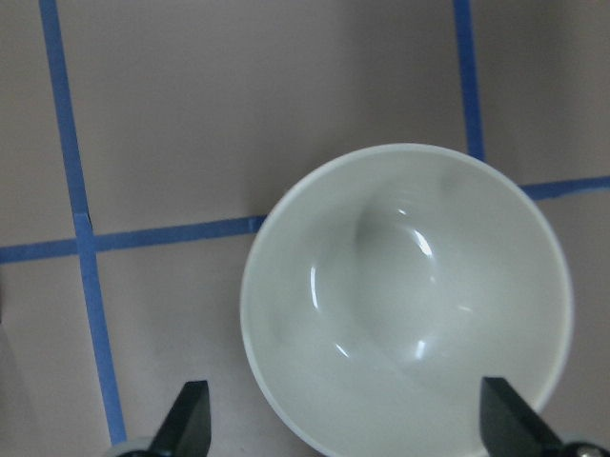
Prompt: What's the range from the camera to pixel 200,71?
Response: 10.3 inches from the camera.

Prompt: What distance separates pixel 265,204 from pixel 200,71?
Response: Close to 3.4 inches.

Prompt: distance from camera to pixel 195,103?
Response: About 10.4 inches from the camera.

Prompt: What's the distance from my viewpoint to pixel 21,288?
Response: 11.1 inches, roughly.

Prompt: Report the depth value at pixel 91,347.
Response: I'd estimate 11.3 inches.

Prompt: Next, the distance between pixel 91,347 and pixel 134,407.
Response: Approximately 1.9 inches.

